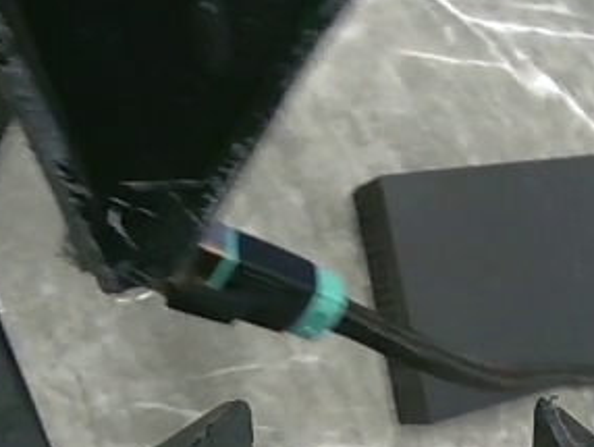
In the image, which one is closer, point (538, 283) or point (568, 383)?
point (538, 283)

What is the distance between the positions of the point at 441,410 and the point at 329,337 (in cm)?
5.3

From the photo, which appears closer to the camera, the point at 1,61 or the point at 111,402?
the point at 1,61

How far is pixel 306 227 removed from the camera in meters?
0.33

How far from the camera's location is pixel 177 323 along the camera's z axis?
0.31 meters

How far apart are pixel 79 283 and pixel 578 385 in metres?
0.23

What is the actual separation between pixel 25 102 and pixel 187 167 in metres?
0.02

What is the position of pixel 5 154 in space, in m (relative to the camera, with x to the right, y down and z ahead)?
(-0.097, -0.022, 0.297)

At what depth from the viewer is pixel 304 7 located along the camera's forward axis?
106 mm

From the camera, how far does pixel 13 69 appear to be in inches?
3.88

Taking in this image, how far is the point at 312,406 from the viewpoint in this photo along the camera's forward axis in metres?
0.32

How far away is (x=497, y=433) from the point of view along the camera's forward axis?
13.70 inches

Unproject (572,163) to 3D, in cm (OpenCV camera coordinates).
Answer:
(12.4, -2.8, 36.1)

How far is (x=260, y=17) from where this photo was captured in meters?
0.10

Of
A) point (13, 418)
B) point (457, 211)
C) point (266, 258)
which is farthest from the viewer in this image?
point (457, 211)

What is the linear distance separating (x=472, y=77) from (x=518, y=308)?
11.2cm

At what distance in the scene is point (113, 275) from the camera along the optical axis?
120 mm

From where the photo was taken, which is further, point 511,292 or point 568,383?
point 568,383

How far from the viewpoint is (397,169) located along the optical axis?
355mm

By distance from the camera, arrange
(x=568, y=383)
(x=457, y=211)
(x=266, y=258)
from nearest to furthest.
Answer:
(x=266, y=258) → (x=457, y=211) → (x=568, y=383)

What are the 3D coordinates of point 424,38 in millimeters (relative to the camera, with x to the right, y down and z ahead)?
(58, -82, 374)

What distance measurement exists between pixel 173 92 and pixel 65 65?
0.50 inches

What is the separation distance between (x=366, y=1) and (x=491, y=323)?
0.489 ft
